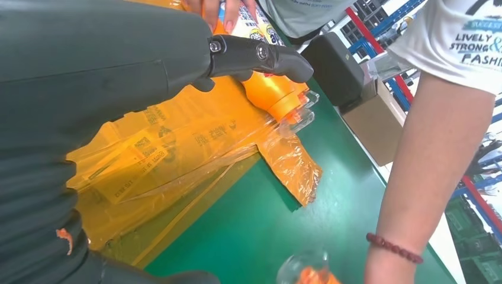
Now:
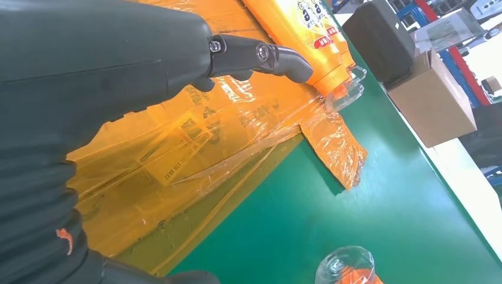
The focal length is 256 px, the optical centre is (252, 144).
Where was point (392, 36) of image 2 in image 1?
[342, 66]
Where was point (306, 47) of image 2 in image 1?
[262, 72]
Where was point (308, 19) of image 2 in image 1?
hidden
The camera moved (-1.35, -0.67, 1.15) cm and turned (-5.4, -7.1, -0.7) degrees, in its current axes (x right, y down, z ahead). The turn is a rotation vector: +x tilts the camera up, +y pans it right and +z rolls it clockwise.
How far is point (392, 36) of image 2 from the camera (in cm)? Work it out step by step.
Match in image 1: (342, 66)
Lens distortion: small
Without the rotation = (342, 66) rotated by (5.4, 7.1, 0.7) degrees = (385, 35)
Shift in x = 385 − 392 = -7 px, too small to triangulate
Estimated depth ≈ 64.9 cm
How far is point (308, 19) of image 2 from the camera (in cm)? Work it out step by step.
Match in image 1: hidden, so can't triangulate
Estimated depth ≈ 37.4 cm
